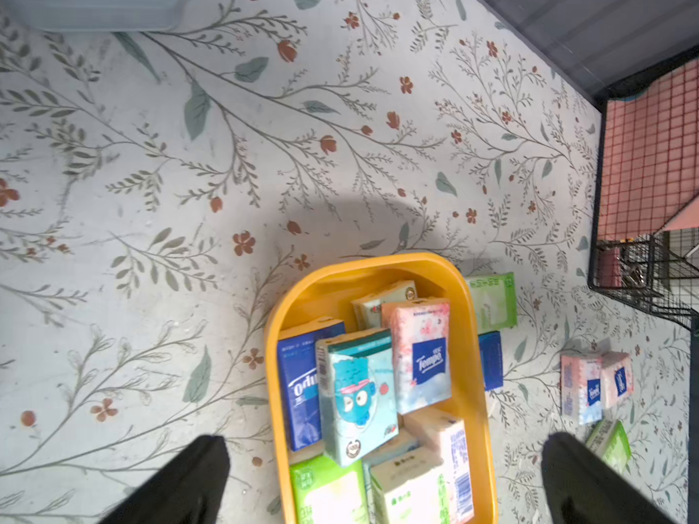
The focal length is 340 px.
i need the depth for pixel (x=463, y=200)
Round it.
About 34 cm.
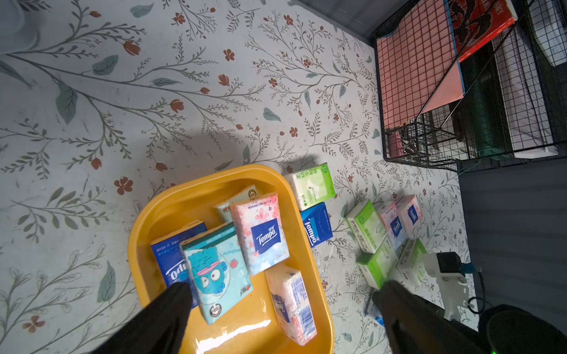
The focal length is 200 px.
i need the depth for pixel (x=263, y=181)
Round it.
About 24 cm.
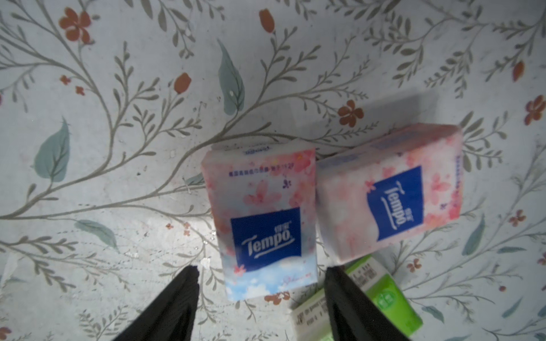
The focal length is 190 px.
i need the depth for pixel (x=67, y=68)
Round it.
About 9 cm.
